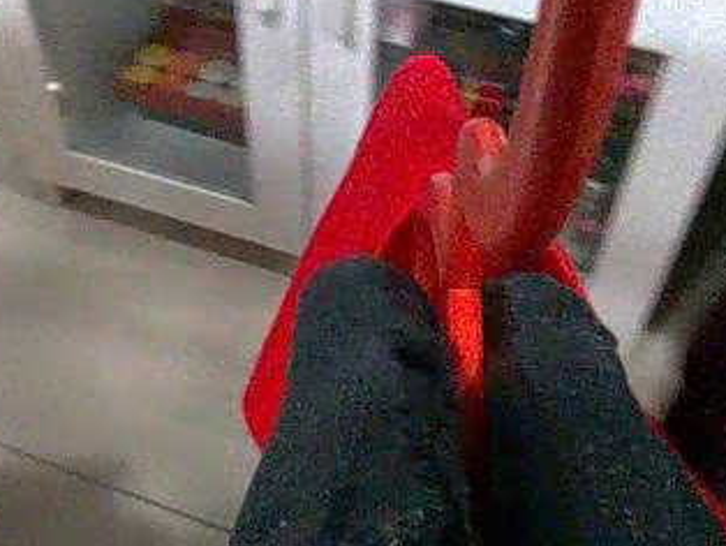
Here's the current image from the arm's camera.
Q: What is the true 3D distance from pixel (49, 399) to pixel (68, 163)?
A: about 286 mm
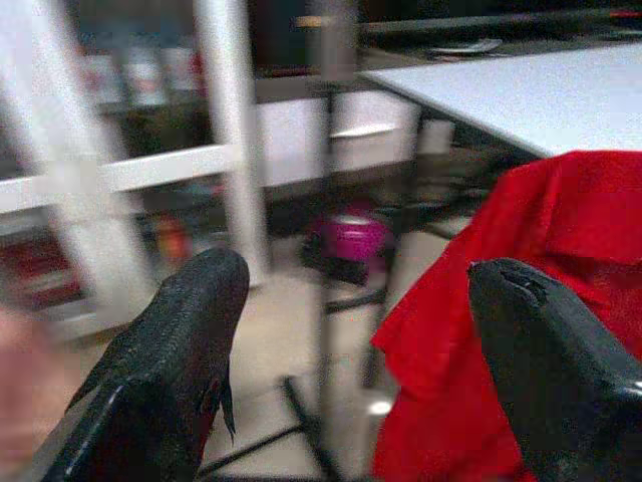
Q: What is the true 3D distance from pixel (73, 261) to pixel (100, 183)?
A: about 248 mm
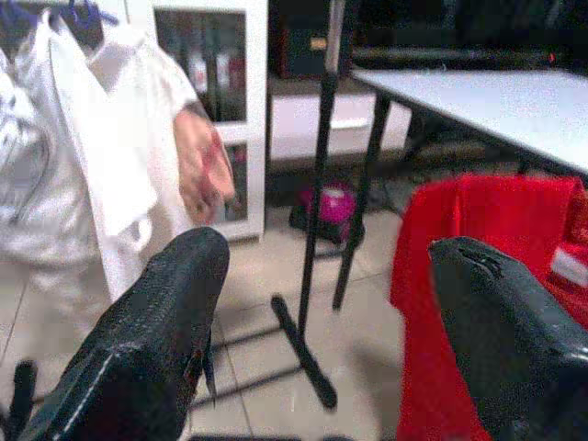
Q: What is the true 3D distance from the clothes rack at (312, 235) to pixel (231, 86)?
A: about 587 mm
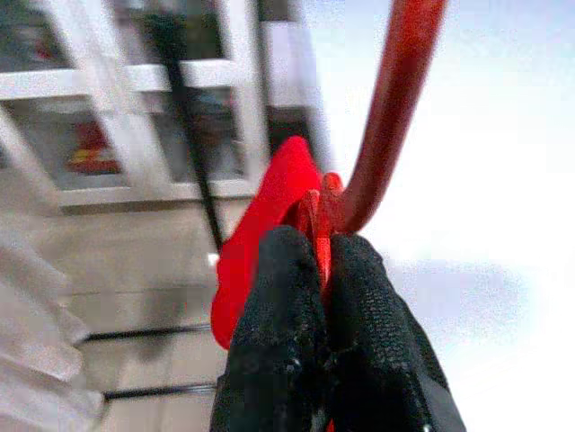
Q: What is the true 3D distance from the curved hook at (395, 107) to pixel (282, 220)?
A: about 88 mm
